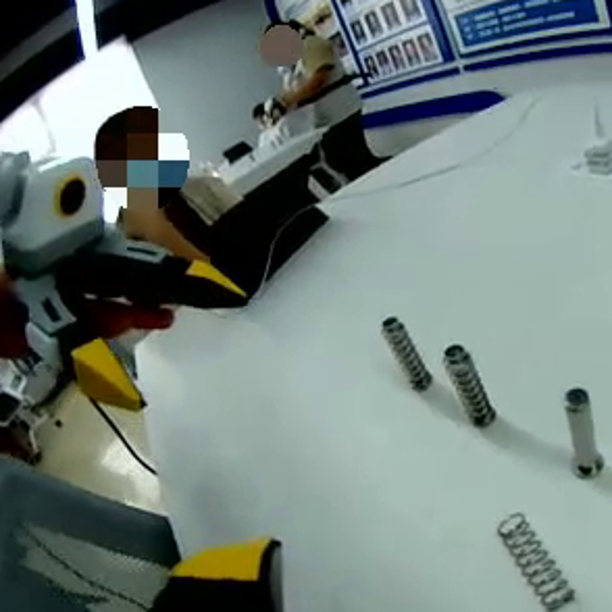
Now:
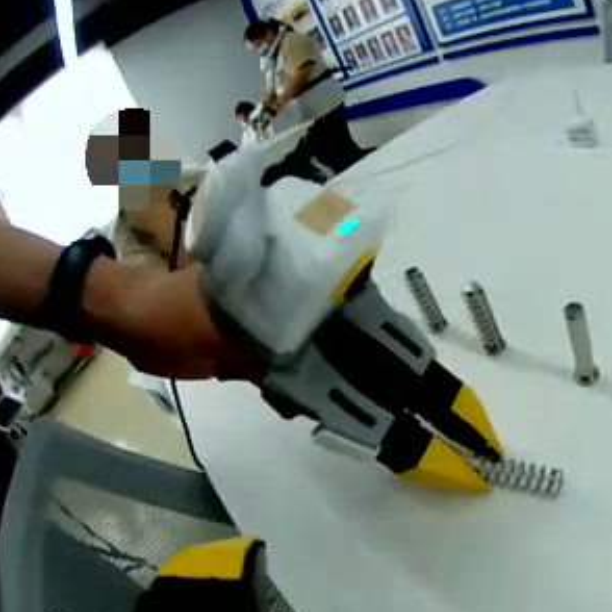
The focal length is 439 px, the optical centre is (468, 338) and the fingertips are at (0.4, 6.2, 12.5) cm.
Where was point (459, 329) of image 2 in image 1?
[443, 390]
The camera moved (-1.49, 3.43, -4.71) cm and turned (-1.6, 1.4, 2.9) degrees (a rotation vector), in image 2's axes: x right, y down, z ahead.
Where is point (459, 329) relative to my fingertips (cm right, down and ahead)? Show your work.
In image 1: (443, 390)
Lens distortion: small
Corrected for the turn = (443, 390) rotated by (1.6, -1.4, -2.9) degrees = (435, 379)
Disparity in y = 379 − 329 = 50 px
Pixels from centre = 379 − 338 = 41 px
Depth = (focal length × move down − pixels from centre × move ahead) / disparity = (439 × 3.43 − 41 × (-4.71)) / 50 = (1505.77 − (-193.11)) / 50 = 1698.88 / 50 = 34.0 cm
Right of the camera = (x − centre x) × depth / focal length = (459 − 468) × 34.0 / 439 = -0.7 cm
Down from the camera = (y − centre y) × depth / focal length = (329 − 338) × 34.0 / 439 = -0.7 cm
From the fingertips = (right, down, depth) − fingertips = (-0.7, -0.7, 34.0) − (0.4, 6.2, 12.5) = (-1.1, -6.9, 21.5) cm
Between the fingers? no
